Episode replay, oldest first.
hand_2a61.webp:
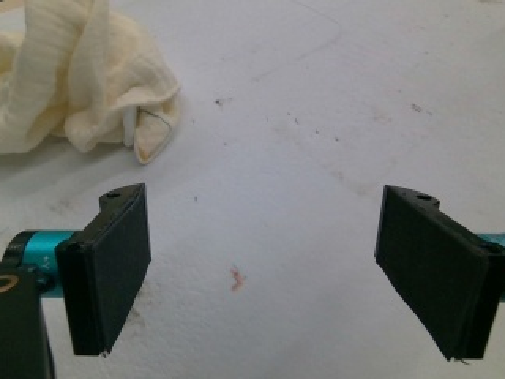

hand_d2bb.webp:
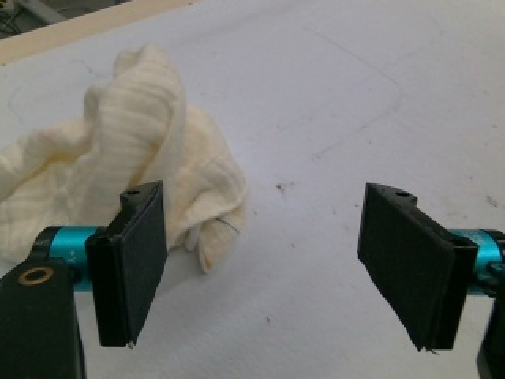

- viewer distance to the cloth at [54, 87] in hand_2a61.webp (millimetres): 179
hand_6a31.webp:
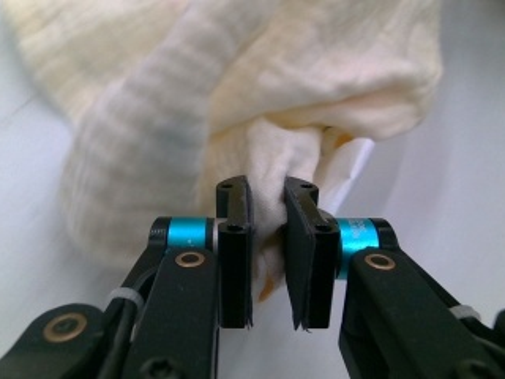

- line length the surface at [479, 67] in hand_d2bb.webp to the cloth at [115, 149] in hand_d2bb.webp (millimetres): 359
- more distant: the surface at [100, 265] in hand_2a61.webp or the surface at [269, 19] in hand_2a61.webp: surface at [269, 19] in hand_2a61.webp
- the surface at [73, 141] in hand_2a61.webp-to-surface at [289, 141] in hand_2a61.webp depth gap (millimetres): 38
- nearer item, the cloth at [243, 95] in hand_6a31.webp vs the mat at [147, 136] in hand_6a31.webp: mat
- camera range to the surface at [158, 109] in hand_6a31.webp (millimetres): 113
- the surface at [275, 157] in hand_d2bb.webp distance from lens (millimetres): 254
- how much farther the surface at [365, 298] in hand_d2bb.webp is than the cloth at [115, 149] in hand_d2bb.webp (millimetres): 48
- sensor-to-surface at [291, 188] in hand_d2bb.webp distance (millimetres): 237
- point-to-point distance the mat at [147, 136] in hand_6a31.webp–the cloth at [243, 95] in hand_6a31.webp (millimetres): 43
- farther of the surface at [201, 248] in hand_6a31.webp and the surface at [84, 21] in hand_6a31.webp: surface at [84, 21] in hand_6a31.webp
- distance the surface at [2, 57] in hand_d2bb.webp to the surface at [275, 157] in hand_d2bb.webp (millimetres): 268
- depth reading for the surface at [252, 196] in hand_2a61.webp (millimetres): 202
